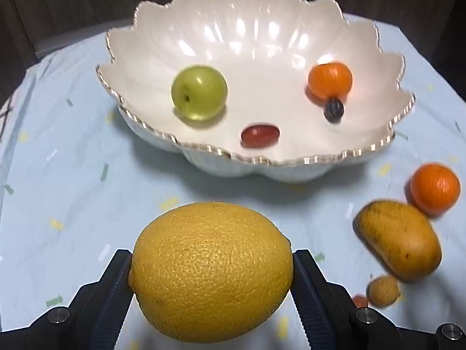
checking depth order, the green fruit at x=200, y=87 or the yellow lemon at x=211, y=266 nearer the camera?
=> yellow lemon
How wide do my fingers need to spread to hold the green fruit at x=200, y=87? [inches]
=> 1.9
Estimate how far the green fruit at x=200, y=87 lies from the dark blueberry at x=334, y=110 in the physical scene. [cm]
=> 12.6
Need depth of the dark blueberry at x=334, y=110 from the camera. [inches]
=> 10.5
